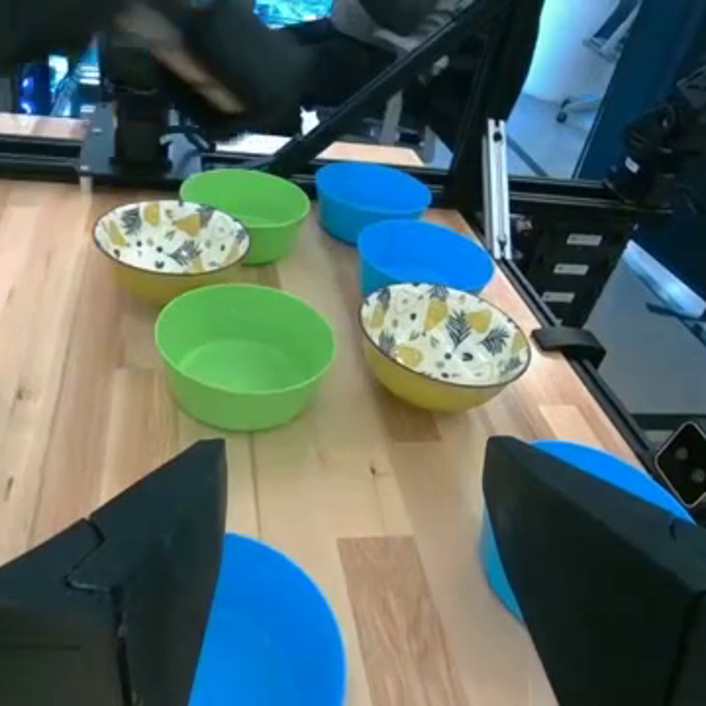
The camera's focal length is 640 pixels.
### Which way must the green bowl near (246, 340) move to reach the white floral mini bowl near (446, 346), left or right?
right

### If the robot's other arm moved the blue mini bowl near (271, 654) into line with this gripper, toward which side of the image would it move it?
right

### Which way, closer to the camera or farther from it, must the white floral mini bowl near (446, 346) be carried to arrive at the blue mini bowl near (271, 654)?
closer

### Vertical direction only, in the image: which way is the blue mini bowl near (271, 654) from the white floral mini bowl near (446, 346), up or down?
down

